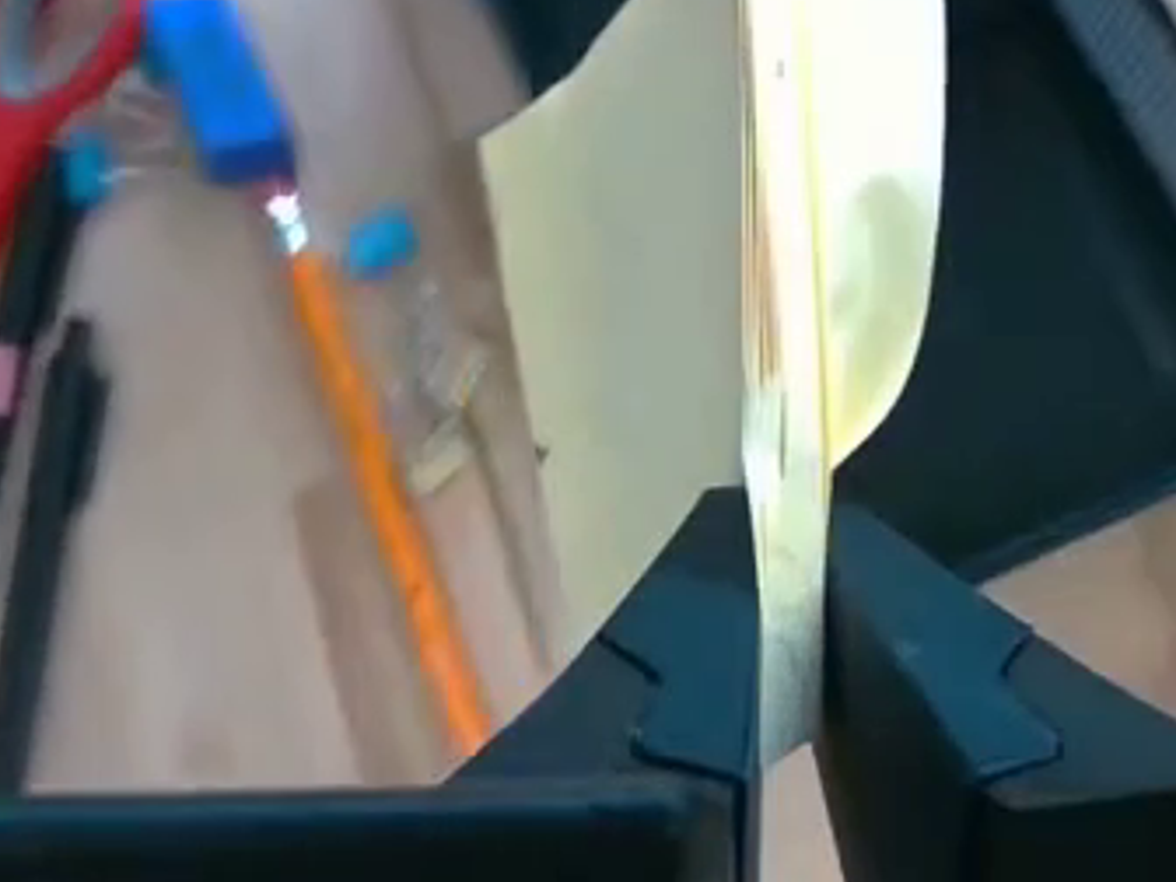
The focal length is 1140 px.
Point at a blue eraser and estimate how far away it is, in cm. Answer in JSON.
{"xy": [204, 68], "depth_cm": 26.0}
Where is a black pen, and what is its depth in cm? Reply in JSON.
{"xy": [26, 299], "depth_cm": 26.5}
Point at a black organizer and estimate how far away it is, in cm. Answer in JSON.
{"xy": [1146, 330], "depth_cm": 22.3}
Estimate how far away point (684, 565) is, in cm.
8.6
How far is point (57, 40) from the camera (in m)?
0.28
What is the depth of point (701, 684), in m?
0.07
